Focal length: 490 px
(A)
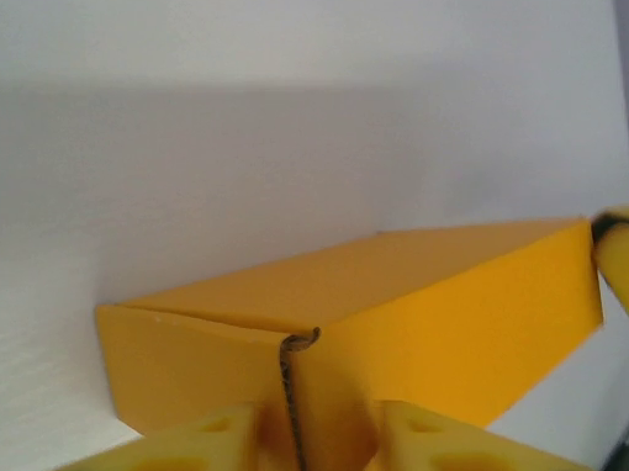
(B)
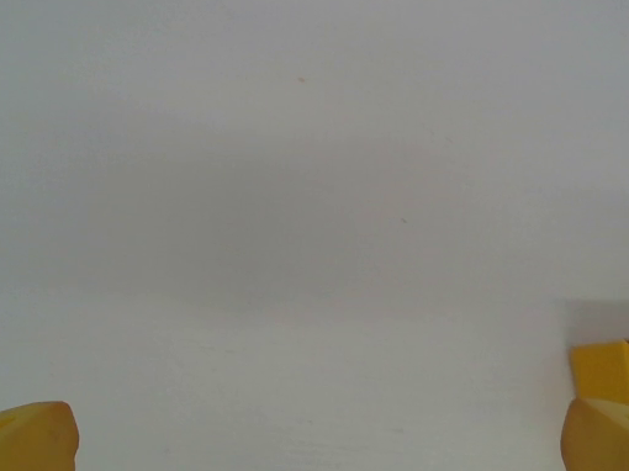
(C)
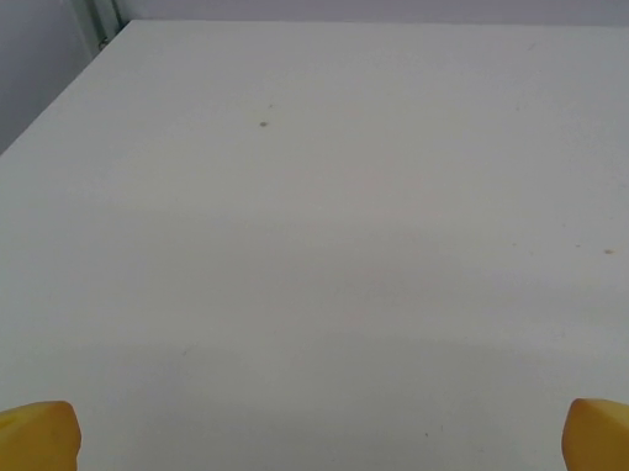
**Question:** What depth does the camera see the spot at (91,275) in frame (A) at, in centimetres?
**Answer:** around 15.7 centimeters

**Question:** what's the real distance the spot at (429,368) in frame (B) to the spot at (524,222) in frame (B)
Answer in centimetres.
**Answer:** around 11.1 centimeters

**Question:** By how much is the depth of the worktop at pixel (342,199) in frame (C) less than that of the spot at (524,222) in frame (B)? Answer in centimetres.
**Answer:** 5.8 centimeters

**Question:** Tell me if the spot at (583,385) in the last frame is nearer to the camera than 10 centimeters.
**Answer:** no

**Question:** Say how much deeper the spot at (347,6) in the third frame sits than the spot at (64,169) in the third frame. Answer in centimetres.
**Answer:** around 13.4 centimeters

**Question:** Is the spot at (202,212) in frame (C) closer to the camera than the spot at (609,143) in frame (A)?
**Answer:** yes

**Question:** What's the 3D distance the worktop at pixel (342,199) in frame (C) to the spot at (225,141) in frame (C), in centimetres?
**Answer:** around 8.1 centimeters

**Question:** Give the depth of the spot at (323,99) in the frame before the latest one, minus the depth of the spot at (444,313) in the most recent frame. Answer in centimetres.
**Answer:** 11.2 centimeters

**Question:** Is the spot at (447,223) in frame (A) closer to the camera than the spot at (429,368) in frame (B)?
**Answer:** no

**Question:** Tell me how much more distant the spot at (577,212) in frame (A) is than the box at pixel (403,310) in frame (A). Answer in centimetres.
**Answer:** around 35.3 centimeters

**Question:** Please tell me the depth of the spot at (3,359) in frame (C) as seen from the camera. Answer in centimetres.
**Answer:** around 17.9 centimeters

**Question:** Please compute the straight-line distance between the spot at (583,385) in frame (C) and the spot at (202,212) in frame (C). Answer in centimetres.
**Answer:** around 17.5 centimeters

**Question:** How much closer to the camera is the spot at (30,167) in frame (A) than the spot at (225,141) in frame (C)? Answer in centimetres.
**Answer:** 12.9 centimeters

